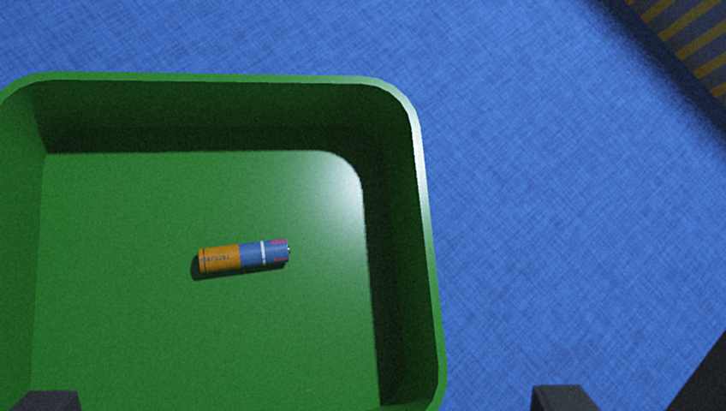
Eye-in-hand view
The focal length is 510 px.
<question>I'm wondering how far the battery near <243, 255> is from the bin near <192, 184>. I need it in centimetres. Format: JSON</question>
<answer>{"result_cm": 5.7}</answer>
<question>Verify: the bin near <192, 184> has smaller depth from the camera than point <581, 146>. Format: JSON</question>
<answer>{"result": true}</answer>
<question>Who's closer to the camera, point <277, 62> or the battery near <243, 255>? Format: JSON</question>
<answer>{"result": "battery near <243, 255>"}</answer>
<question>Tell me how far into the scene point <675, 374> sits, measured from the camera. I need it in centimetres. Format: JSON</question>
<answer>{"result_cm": 34.7}</answer>
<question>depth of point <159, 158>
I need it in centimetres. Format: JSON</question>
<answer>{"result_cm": 31.1}</answer>
